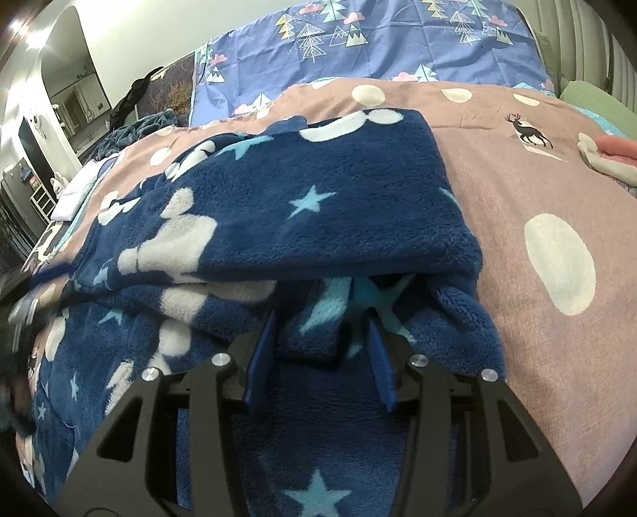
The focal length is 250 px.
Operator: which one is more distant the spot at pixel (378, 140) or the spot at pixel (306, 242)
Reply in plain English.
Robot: Between the spot at pixel (378, 140) and the spot at pixel (306, 242), the one lying at greater depth is the spot at pixel (378, 140).
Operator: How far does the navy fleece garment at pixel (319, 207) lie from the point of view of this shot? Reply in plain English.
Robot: The distance from the camera to the navy fleece garment at pixel (319, 207) is 12.3 cm.
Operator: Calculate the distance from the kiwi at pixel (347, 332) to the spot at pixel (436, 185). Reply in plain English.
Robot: I don't see the kiwi anywhere in the frame.
